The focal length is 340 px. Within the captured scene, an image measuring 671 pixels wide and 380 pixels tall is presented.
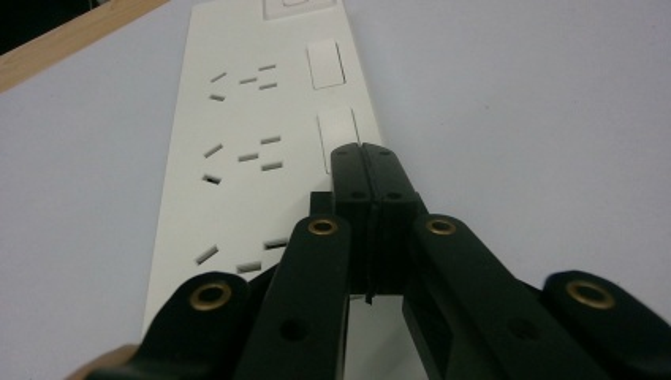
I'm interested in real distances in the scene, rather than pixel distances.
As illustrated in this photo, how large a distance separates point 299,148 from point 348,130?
20 millimetres

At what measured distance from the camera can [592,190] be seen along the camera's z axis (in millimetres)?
133

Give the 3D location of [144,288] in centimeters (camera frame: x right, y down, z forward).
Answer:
(-7.7, 4.0, 13.8)

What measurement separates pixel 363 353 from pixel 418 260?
0.169ft

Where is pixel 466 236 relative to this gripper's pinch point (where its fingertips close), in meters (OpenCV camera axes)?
(0.019, 0.008, -0.036)

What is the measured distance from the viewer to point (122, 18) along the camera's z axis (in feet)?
0.95

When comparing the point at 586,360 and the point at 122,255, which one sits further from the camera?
the point at 122,255

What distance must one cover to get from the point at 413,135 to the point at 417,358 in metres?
0.10

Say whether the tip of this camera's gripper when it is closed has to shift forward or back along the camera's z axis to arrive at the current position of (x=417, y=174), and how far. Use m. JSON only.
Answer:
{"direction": "forward", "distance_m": 0.037}

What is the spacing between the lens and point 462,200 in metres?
0.14

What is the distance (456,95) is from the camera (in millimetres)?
169

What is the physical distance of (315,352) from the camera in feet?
0.16

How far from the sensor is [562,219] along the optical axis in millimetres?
129

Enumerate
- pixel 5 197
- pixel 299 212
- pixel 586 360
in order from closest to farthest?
pixel 586 360
pixel 299 212
pixel 5 197

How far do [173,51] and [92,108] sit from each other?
2.41 inches

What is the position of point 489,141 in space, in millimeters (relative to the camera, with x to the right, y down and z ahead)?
(68, -22, 152)

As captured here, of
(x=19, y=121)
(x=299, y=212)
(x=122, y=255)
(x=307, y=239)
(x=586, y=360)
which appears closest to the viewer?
(x=586, y=360)

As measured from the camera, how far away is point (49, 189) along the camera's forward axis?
17.5 centimetres

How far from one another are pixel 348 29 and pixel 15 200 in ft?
0.63

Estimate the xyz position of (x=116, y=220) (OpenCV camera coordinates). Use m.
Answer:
(-0.102, 0.014, 0.158)

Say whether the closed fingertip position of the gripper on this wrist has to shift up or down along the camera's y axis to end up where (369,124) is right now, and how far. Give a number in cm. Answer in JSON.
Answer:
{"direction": "up", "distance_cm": 2.8}

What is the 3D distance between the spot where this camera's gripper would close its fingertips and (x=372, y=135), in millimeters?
32

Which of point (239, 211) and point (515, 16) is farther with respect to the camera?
point (515, 16)

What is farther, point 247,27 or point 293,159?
point 247,27

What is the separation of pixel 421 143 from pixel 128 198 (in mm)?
141

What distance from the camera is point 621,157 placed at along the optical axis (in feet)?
0.46

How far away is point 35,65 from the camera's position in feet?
0.89
